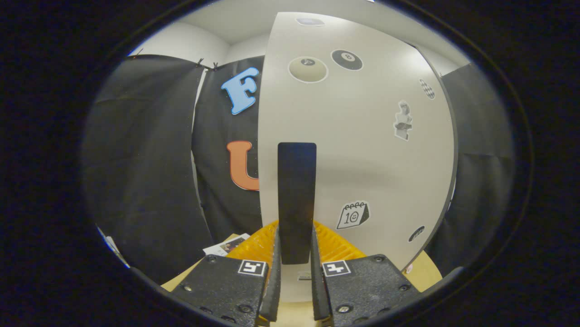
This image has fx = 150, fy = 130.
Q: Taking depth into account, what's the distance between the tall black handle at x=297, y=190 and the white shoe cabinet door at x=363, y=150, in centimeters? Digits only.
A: 9.4
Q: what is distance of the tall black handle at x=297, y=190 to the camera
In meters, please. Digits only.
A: 0.122
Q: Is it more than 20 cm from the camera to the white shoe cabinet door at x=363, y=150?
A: Nope
